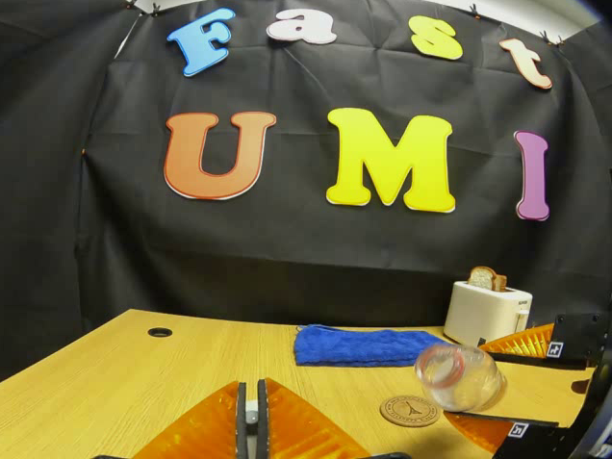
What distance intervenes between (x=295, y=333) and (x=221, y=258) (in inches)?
10.66

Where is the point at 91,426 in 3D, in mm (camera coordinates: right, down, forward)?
(-228, 246, 208)

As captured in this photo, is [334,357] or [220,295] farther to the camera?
[220,295]

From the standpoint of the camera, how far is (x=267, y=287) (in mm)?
722

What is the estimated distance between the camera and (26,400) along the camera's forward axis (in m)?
0.199

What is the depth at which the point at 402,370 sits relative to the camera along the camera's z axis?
48.3 cm

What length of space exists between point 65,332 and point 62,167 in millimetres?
542

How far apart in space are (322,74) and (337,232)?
1.686 ft

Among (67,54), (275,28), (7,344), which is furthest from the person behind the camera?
(275,28)

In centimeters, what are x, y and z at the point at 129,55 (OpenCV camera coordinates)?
(-56.3, -71.6, 77.4)

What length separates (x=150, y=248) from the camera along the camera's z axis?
0.726 meters

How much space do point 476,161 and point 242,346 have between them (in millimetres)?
779

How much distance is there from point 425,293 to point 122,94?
42.86 inches

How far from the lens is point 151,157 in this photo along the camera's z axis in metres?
0.760

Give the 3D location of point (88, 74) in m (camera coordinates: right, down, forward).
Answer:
(-0.645, -0.591, 0.672)

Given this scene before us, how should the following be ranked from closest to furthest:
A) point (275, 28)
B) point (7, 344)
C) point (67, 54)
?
point (7, 344)
point (67, 54)
point (275, 28)

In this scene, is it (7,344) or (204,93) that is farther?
(204,93)

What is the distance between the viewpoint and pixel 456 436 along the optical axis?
0.270m

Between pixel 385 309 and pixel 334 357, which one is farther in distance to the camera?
pixel 385 309

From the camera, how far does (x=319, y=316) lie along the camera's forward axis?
0.723 meters

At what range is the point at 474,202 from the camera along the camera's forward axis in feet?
2.371

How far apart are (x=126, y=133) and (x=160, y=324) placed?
62.7 centimetres

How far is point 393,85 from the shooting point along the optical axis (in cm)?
76.7
